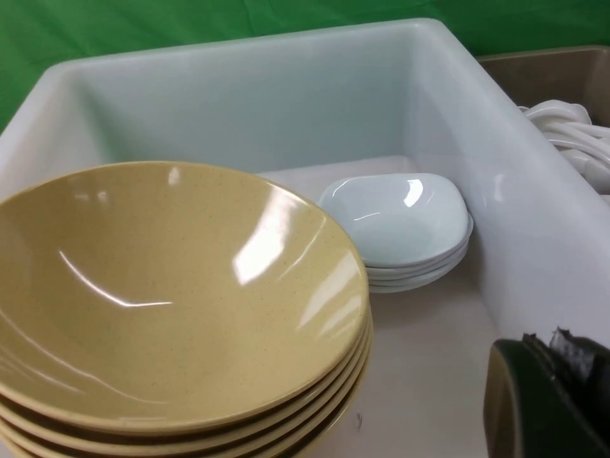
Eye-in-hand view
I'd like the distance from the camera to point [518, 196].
About 39.2 cm.
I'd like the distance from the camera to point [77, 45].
About 62.0 cm.
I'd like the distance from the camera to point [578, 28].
About 64.1 cm.
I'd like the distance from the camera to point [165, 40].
About 62.0 cm.
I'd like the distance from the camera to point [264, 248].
About 39.2 cm.
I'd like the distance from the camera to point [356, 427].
About 38.6 cm.
